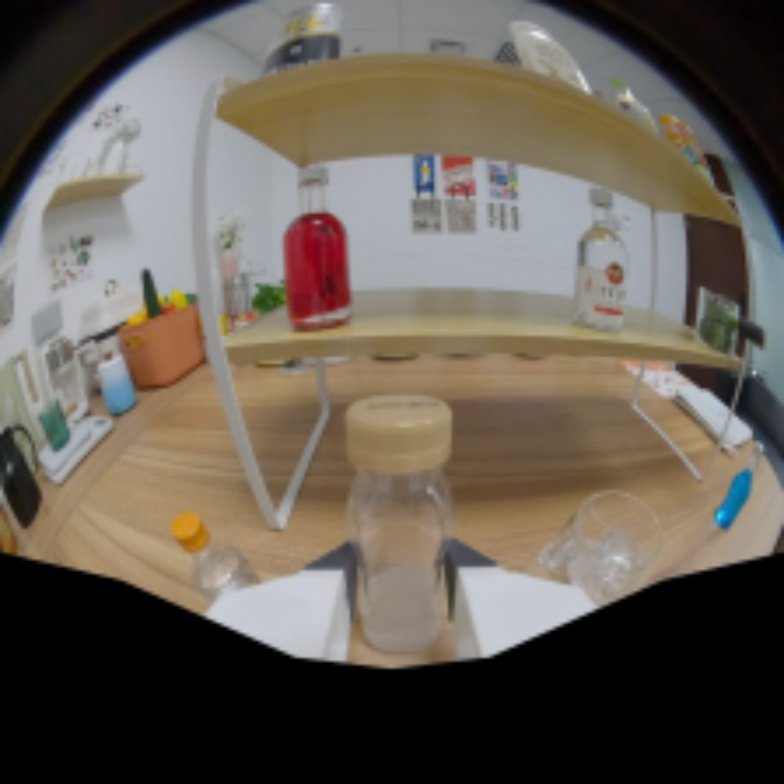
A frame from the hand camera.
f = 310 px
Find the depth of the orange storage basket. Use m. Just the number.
0.481

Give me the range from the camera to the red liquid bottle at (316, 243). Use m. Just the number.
0.146

